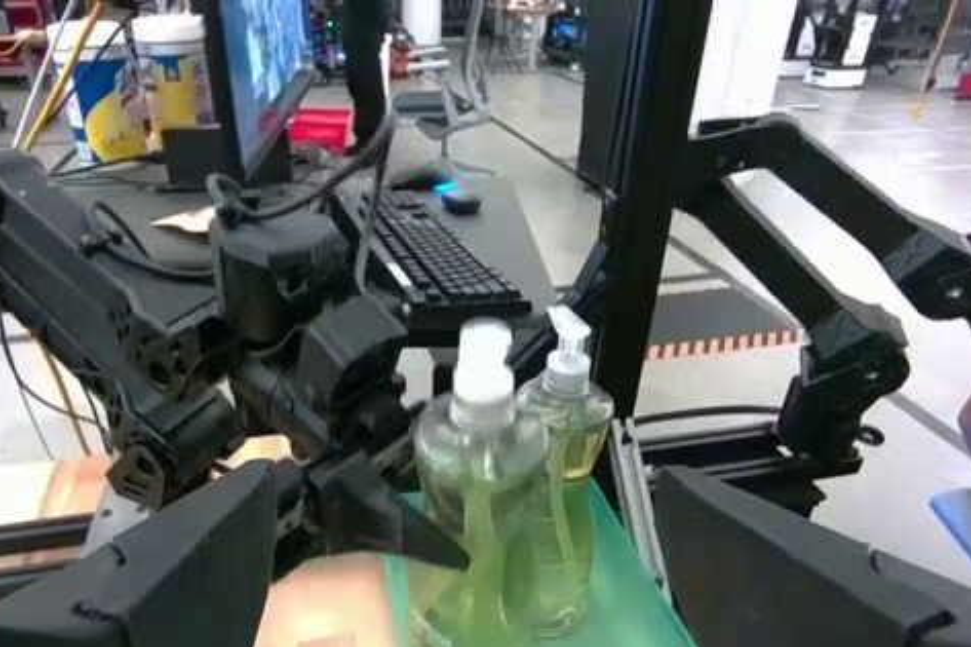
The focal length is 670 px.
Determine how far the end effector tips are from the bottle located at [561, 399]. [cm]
30cm.
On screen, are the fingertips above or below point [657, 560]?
Above.
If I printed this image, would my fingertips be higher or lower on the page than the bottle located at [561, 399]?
Lower.
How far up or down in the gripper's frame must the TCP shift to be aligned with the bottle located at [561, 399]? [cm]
9cm down.
